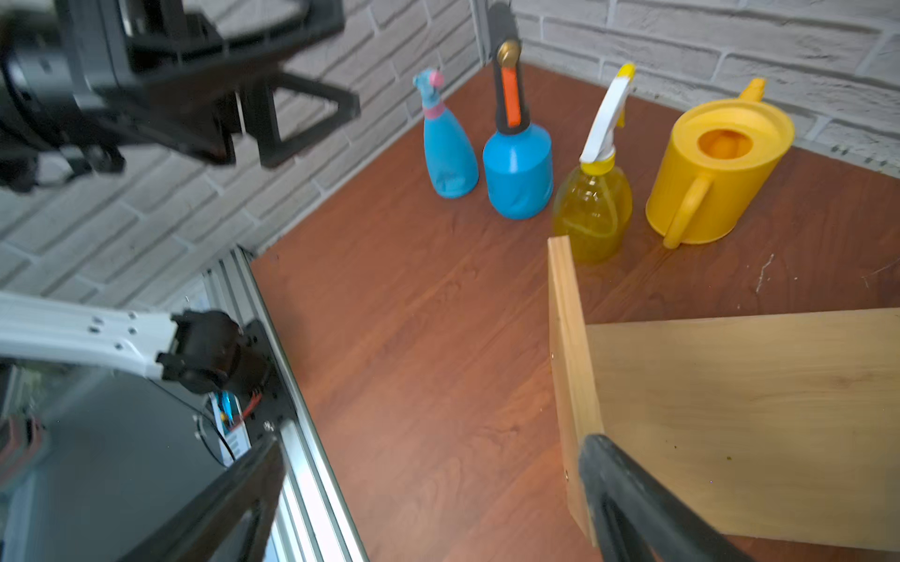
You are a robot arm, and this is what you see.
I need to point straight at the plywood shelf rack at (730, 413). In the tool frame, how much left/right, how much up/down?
23.5 centimetres right, then 11.6 centimetres down

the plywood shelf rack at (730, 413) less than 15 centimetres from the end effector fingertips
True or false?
False

